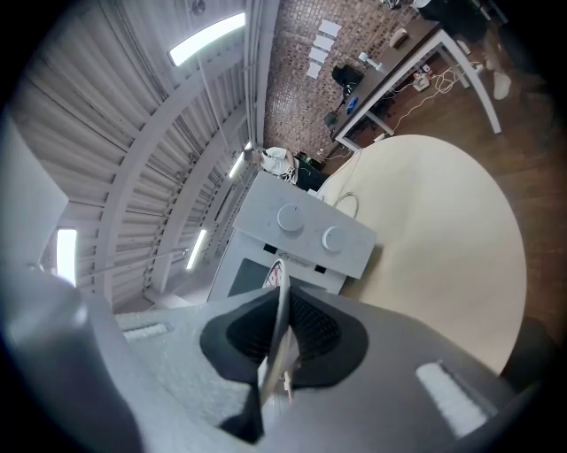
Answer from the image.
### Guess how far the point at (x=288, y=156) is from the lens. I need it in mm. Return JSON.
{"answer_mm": 1563}

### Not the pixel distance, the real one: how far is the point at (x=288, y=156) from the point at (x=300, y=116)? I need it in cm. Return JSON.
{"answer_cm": 214}

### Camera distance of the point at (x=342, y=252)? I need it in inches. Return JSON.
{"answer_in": 8}

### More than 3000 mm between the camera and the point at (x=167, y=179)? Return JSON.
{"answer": false}

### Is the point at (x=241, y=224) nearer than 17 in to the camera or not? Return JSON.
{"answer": true}

